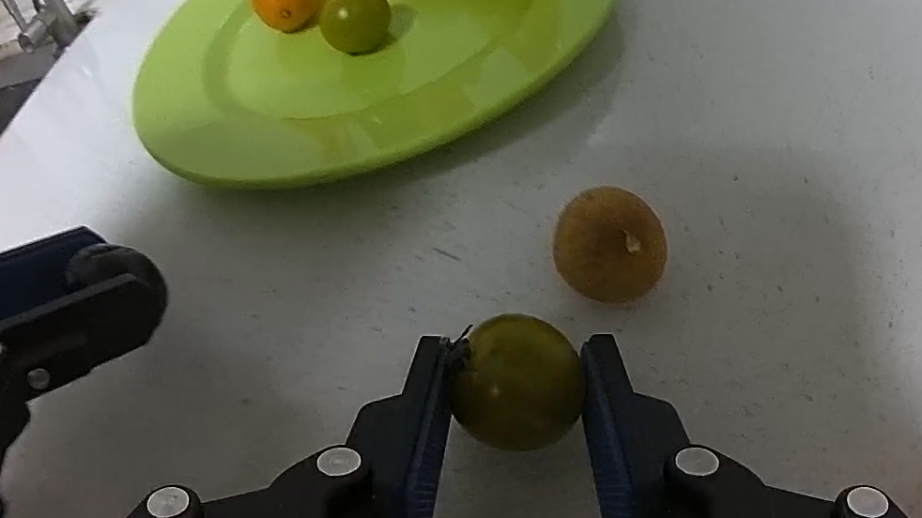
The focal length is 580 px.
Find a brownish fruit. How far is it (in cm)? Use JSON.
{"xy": [608, 235], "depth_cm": 13.2}
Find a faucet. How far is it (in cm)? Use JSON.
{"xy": [50, 23], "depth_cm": 32.2}
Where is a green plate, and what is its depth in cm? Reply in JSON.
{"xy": [233, 104], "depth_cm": 21.3}
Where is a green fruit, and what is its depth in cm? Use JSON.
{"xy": [519, 383], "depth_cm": 10.2}
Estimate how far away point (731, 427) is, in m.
0.12
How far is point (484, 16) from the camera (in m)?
0.22
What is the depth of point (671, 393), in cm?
12.9
